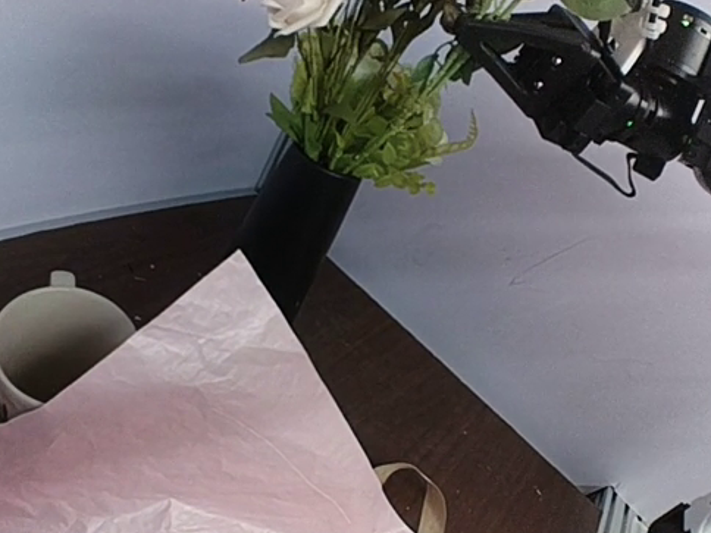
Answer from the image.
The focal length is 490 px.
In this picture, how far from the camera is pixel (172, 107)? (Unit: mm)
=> approximately 565 mm
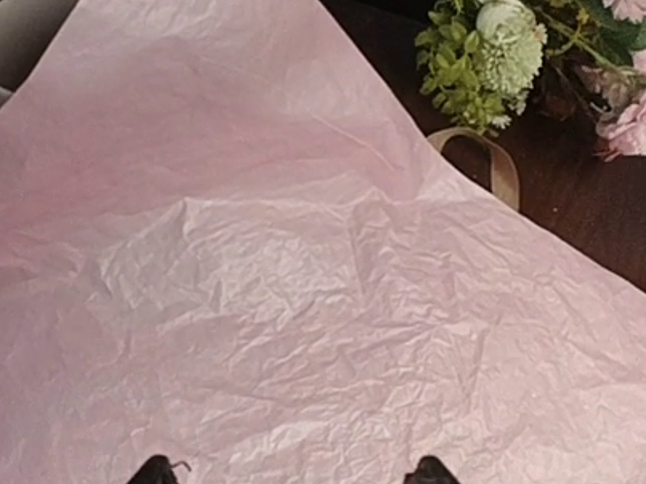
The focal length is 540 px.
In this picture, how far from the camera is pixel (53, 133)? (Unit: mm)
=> approximately 214 mm
